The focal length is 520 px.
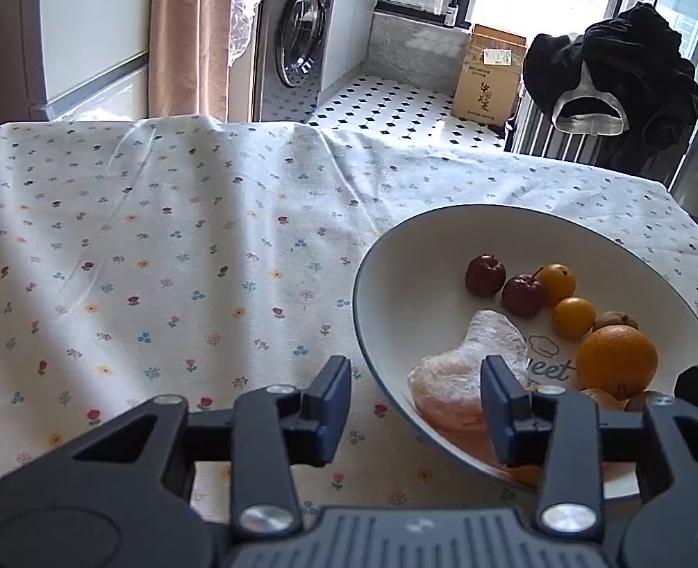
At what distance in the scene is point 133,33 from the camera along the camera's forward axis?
0.94 meters

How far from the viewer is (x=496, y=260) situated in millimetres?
296

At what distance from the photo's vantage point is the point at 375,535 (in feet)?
0.19

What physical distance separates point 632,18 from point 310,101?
1347 mm

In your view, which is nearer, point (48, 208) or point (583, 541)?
point (583, 541)

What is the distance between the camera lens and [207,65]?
1140 millimetres

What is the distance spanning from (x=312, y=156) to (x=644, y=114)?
922 millimetres

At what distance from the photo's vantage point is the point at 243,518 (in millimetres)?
64

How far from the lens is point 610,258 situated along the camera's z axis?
302mm

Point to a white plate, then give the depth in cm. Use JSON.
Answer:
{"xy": [363, 317], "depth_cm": 23.6}

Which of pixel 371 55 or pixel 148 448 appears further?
pixel 371 55

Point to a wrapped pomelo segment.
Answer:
(473, 372)

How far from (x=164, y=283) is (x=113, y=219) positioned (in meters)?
0.08

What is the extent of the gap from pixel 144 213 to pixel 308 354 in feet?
0.53

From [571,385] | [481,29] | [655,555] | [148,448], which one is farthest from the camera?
[481,29]

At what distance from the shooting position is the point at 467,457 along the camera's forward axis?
185 mm

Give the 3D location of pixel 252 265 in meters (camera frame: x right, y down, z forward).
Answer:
(-0.056, -0.010, 0.296)

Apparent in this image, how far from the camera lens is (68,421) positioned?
0.20 meters

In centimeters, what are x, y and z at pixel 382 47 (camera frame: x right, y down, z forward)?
(15.9, -129.2, 262.8)

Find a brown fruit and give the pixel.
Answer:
(642, 398)
